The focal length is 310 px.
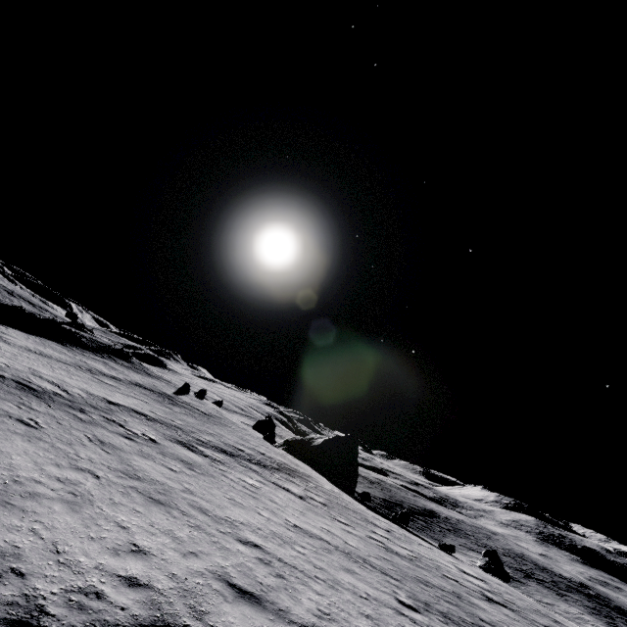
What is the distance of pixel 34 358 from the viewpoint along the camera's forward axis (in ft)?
77.5

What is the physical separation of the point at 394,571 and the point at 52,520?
1288 centimetres

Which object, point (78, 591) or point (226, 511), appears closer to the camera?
point (78, 591)

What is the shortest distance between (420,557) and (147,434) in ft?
53.3

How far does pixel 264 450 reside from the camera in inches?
1154

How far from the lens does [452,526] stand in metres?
66.2

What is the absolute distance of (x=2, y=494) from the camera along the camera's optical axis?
6758 millimetres

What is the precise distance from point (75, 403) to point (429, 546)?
23621mm

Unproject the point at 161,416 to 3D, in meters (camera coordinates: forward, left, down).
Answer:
(23.48, 11.41, 7.74)

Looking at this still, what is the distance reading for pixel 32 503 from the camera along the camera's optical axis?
6.93m

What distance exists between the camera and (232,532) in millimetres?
10016

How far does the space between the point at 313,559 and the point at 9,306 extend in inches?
2133

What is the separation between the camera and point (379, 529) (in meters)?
19.3

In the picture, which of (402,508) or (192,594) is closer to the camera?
(192,594)

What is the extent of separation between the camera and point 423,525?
2350 inches

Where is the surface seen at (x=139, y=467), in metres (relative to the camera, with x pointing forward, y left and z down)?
(11.77, 6.53, 5.79)

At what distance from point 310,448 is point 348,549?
30.6 meters

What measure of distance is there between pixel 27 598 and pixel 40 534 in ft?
5.71

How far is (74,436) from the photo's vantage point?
39.0 ft

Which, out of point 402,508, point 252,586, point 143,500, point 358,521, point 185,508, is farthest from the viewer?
point 402,508

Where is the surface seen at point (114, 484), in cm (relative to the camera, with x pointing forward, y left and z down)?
(954, 607, 520)

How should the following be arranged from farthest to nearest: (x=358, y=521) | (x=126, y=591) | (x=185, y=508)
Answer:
(x=358, y=521)
(x=185, y=508)
(x=126, y=591)

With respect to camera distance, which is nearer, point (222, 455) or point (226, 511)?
point (226, 511)
